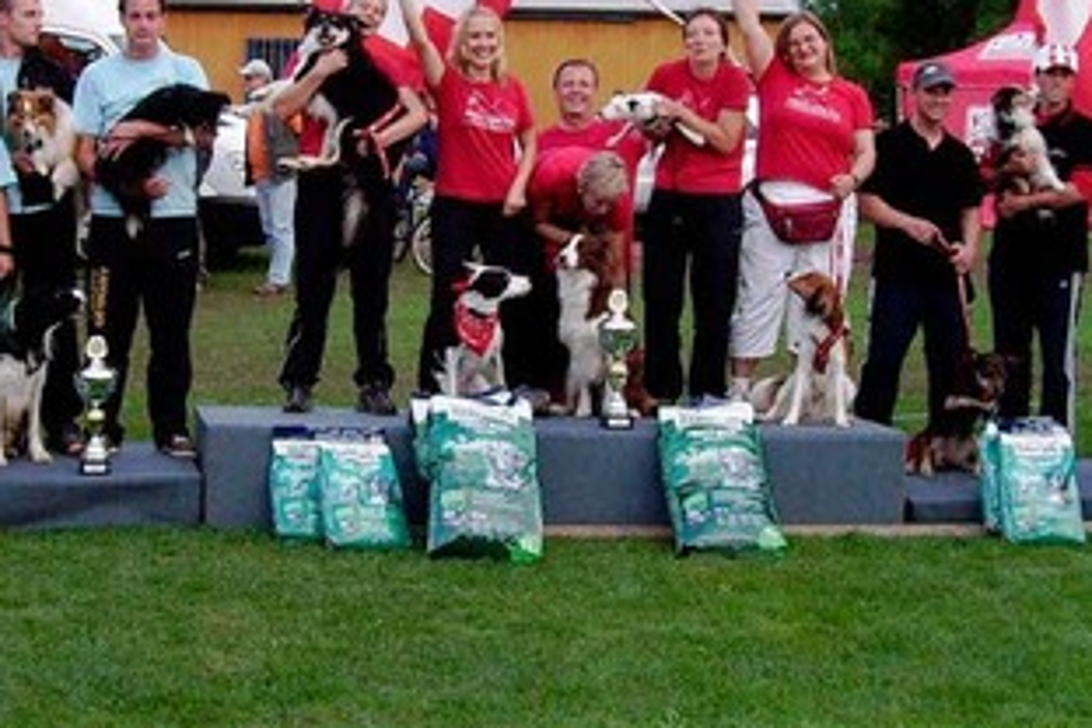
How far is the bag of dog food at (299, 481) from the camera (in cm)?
683.6
